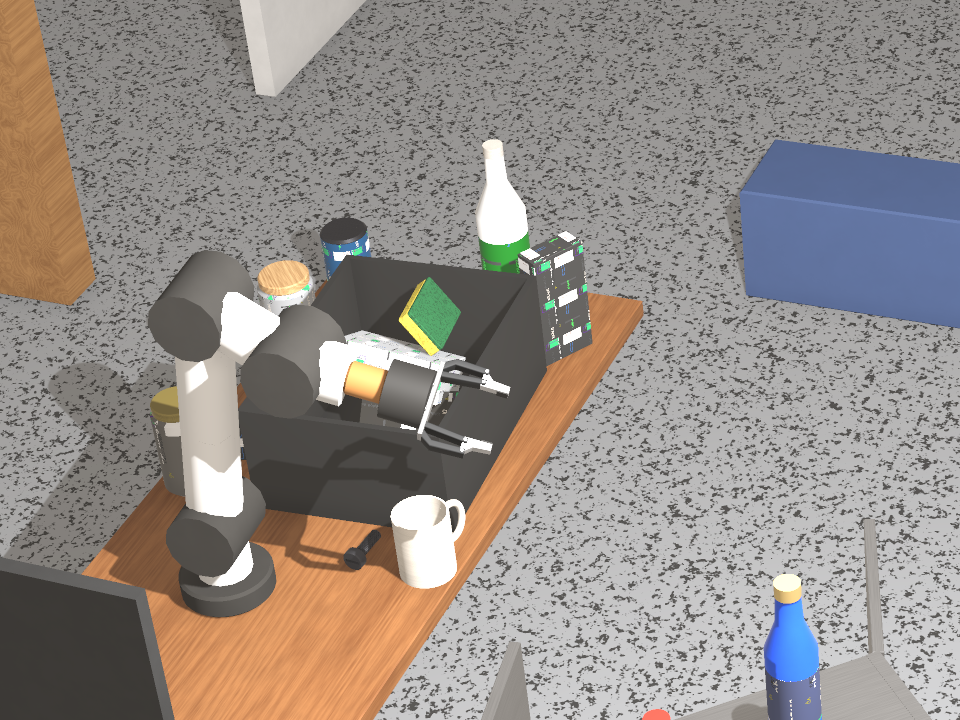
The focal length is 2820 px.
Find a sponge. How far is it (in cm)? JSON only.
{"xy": [429, 316], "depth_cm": 402.8}
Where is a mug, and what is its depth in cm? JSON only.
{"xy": [426, 540], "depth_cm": 375.3}
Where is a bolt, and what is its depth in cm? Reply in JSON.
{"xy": [359, 553], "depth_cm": 383.3}
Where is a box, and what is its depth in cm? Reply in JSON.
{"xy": [560, 294], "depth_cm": 414.6}
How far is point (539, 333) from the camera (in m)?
4.133
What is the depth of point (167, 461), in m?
3.991
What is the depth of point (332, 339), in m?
3.510
